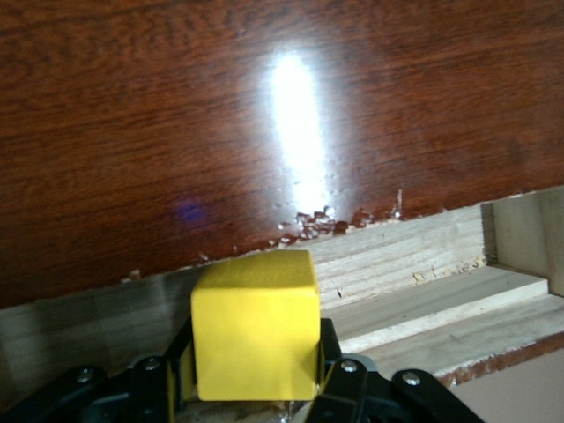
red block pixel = No red block in this image.
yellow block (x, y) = (256,324)
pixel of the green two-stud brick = Can't see any green two-stud brick.
